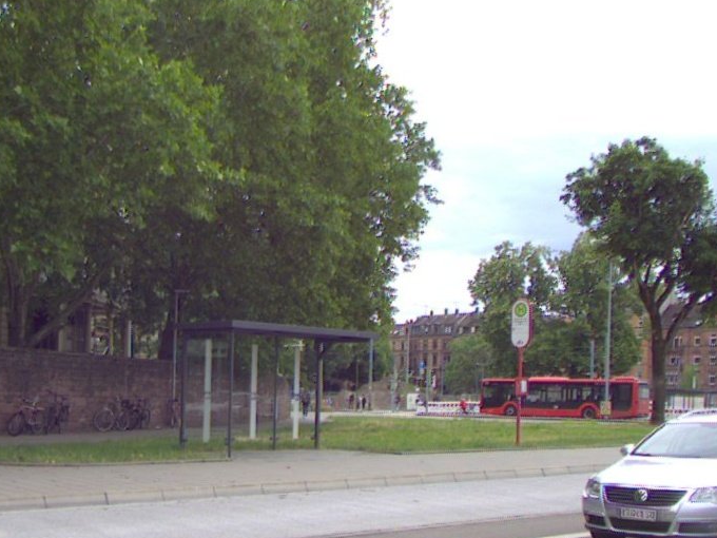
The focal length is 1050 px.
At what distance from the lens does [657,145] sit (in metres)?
44.3

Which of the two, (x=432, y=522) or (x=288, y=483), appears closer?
(x=432, y=522)

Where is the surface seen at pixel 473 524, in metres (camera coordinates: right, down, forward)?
(1.44, 3.15, 13.81)

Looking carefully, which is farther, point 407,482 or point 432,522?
point 407,482

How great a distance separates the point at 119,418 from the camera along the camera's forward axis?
31.4 m

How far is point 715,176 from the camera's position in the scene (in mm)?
43368

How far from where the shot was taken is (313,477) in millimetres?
16816

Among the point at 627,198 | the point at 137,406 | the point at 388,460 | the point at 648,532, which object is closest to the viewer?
the point at 648,532

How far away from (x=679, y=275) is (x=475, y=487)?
2816 cm

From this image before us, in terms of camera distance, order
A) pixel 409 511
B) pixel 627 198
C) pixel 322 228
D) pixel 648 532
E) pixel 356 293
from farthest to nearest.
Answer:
1. pixel 356 293
2. pixel 627 198
3. pixel 322 228
4. pixel 409 511
5. pixel 648 532

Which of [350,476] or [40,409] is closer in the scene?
[350,476]

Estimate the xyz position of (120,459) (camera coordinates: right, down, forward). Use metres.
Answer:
(-4.07, 3.16, 17.69)

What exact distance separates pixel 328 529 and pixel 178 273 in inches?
1113

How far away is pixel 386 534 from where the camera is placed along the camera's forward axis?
41.0 ft

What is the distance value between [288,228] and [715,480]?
68.7 feet

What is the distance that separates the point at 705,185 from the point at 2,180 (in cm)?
3166

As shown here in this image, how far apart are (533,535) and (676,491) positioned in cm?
194

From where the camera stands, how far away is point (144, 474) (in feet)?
52.0

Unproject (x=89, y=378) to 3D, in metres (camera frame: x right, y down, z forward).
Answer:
(-7.89, 3.03, 30.19)

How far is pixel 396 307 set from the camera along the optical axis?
51.3 metres

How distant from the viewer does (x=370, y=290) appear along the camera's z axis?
49325 millimetres

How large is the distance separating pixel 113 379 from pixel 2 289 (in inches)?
253

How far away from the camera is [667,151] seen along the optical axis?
4265 cm
